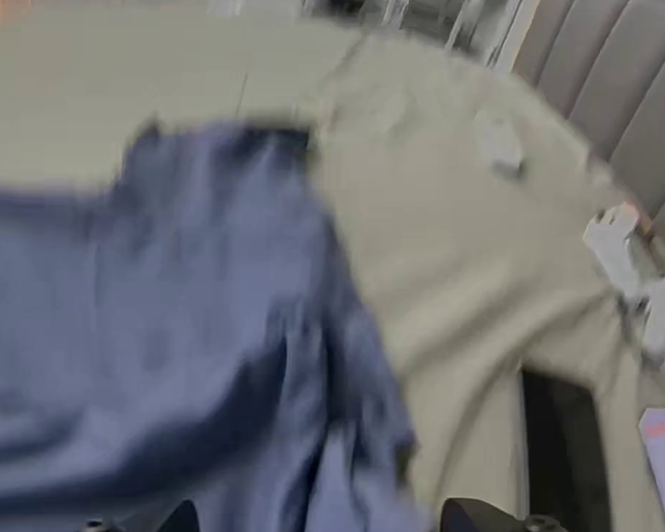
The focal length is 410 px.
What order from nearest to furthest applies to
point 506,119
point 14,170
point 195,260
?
point 195,260
point 14,170
point 506,119

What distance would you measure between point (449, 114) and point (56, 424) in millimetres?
598

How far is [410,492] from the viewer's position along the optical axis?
0.19 metres

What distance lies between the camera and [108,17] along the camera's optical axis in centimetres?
71.8

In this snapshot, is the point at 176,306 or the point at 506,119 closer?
the point at 176,306

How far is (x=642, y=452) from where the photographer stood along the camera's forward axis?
0.753 ft

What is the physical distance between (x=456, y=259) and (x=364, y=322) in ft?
0.44

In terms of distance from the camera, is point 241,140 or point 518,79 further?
point 518,79

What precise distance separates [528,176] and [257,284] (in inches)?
15.82

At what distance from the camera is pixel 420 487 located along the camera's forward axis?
0.623 feet

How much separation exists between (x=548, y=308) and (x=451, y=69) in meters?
0.66

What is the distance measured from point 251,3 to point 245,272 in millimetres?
4023

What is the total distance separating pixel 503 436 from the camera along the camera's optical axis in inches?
8.75

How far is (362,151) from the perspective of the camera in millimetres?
424

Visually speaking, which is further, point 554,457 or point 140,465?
point 554,457

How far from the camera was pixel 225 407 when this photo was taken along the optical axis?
0.509 ft

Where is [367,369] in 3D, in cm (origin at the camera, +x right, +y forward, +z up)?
(1.9, 21.5, -5.5)

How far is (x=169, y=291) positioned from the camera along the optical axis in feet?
0.81

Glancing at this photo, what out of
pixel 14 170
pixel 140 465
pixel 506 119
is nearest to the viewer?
pixel 140 465

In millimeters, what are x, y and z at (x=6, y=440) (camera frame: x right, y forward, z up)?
(-167, 152, -82)

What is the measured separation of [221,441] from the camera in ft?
0.52

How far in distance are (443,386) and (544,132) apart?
60.2 cm

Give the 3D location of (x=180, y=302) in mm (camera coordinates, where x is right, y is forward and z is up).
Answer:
(-94, 242, -21)
